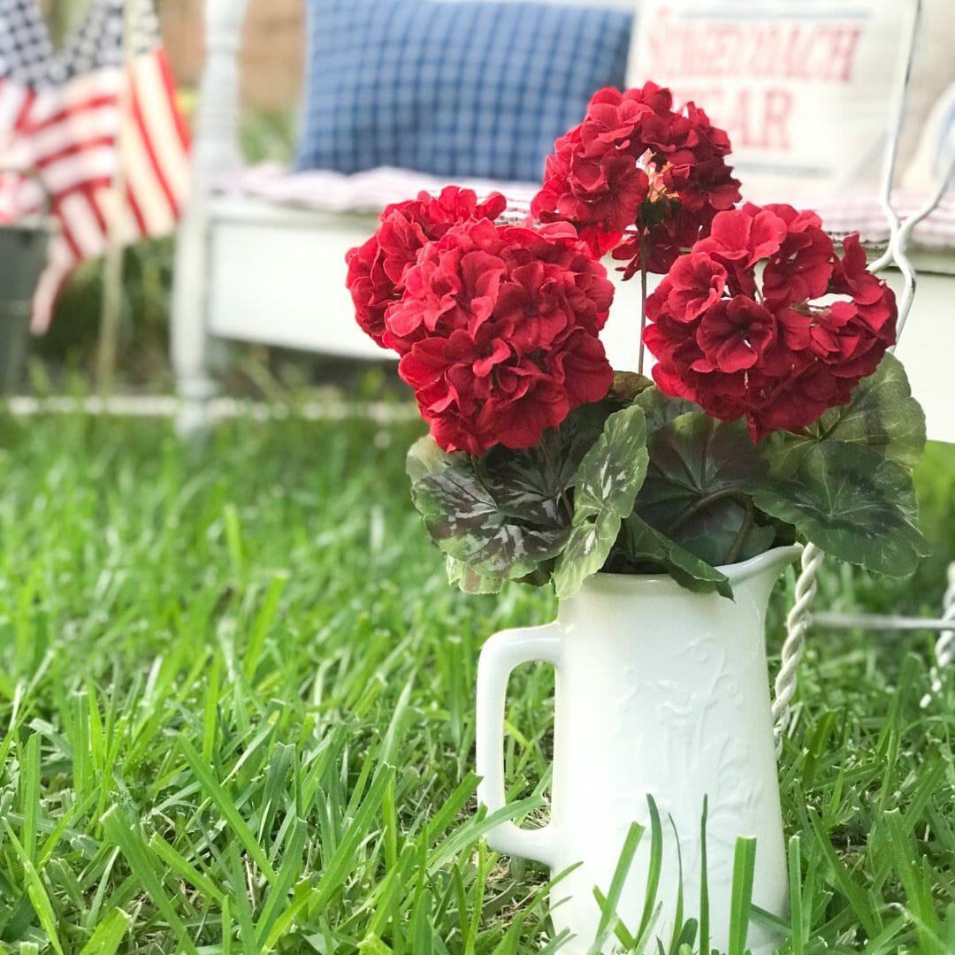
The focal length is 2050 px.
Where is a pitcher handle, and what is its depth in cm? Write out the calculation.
Pixel: (492, 729)
Edges: (508, 854), (510, 630)
Size in pixels = √((510 - 508)² + (854 - 630)²) = 224 px
True size ≈ 11.8 cm
Depth = focal length × true size / size in pixels = 2050 × 11.8 / 224 = 108.0 cm
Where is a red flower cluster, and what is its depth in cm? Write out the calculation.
Pixel: (767, 320)
Edges: (645, 341), (894, 299)
Size in pixels = √((894 - 645)² + (341 - 299)²) = 253 px
True size ≈ 12.2 cm
Depth = focal length × true size / size in pixels = 2050 × 12.2 / 253 = 98.9 cm
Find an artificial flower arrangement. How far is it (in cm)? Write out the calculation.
Pixel: (637, 441)
Edges: (347, 260), (915, 461)
Size in pixels = √((915 - 347)² + (461 - 260)²) = 603 px
True size ≈ 30.3 cm
Depth = focal length × true size / size in pixels = 2050 × 30.3 / 603 = 103.0 cm
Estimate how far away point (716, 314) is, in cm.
97.5
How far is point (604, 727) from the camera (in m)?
1.051
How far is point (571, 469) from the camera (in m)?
1.059
